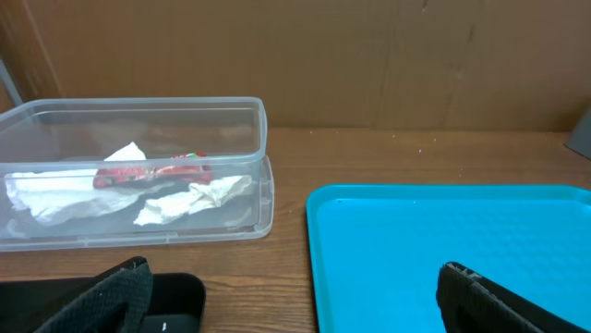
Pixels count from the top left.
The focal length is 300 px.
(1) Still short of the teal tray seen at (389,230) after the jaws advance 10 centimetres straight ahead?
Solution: yes
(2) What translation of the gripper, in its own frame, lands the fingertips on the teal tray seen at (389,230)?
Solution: It's 10.8 centimetres right, 15.0 centimetres down and 21.3 centimetres forward in the gripper's frame.
